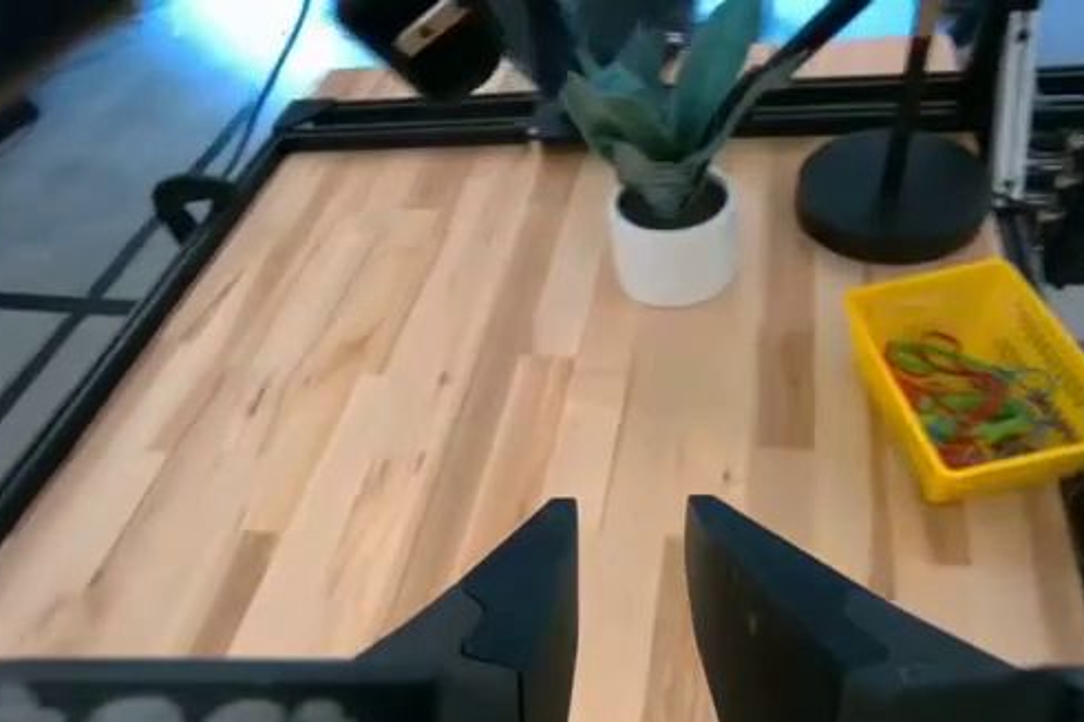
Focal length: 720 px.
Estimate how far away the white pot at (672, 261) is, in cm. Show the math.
True span ≈ 9.6 cm
Edges: (613, 253), (735, 233)
Span in the image = sqrt((735 - 613)^2 + (253 - 233)^2) = 124 px
Depth = focal length * true span / span in the image = 720 * 9.6 / 124 = 55.7 cm
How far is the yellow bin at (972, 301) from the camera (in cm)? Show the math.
True span ≈ 15.0 cm
Edges: (940, 270), (1040, 479)
Span in the image = sqrt((1040 - 940)^2 + (479 - 270)^2) = 232 px
Depth = focal length * true span / span in the image = 720 * 15.0 / 232 = 46.6 cm
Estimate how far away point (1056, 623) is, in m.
0.385
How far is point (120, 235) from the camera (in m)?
2.340
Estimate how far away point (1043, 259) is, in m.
0.732
